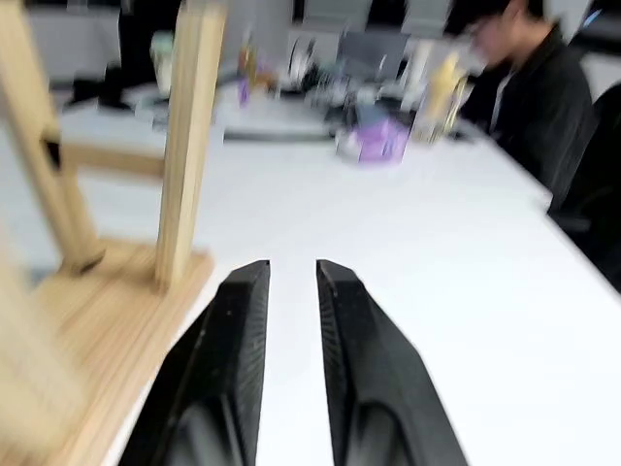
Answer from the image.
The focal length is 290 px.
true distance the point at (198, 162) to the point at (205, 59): 0.07 metres
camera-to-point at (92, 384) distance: 0.20 metres
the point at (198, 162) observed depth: 0.23 metres
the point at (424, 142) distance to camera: 0.75 metres
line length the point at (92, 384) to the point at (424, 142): 0.80 metres
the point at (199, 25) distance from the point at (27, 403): 0.23 metres
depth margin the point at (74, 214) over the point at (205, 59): 0.08 metres
